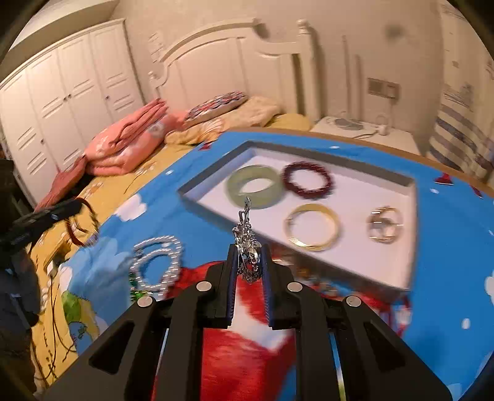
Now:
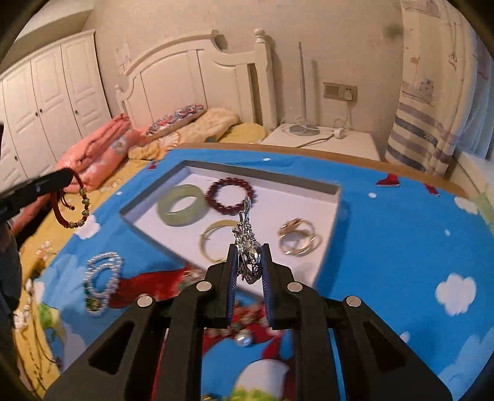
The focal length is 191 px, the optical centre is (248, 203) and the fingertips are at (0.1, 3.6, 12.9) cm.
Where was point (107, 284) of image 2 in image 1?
[163, 275]
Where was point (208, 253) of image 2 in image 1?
[296, 239]
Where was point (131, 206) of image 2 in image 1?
[192, 185]
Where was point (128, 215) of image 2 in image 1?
[188, 195]
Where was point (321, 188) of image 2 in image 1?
[396, 179]
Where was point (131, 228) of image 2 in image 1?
[191, 209]
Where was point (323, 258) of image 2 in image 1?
[412, 246]
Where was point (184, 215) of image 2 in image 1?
[260, 196]
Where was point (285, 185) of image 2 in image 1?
[361, 174]
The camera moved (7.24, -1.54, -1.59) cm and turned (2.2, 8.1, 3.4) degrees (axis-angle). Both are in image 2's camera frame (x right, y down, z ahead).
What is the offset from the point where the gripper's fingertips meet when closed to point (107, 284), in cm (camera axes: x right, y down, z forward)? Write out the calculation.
In image 1: (163, 275)
Lens distortion: too large to triangulate
Depth by eye ≈ 19.0 cm
Right of the camera ≈ -19.3 cm
Down from the camera ≈ 11.1 cm
Offset = (right, down, depth) − fingertips = (-19.3, 11.1, 19.0) − (0.1, 3.6, 12.9) = (-19.4, 7.5, 6.1) cm
If I closed now, would that point be between the fingertips? no
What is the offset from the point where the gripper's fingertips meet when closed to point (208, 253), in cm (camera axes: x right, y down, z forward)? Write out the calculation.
In image 1: (296, 239)
Lens distortion: small
Corrected for the turn = (296, 239) rotated by (-2.2, -8.1, -3.4) degrees = (271, 244)
Disparity in x = 271 − 208 = 63 px
Pixels from centre = 271 − 248 = 23 px
Depth = (focal length × move right − pixels from centre × move ahead) ÷ disparity = (191 × 7.24 − 23 × (-1.59)) ÷ 63 = (1382.84 − (-36.57)) ÷ 63 = 1419.41 ÷ 63 = 22.5 cm
Right of the camera ≈ -4.9 cm
Down from the camera ≈ 6.1 cm
Offset = (right, down, depth) − fingertips = (-4.9, 6.1, 22.5) − (0.1, 3.6, 12.9) = (-5.0, 2.5, 9.6) cm
If I closed now, would that point be between the fingertips? no
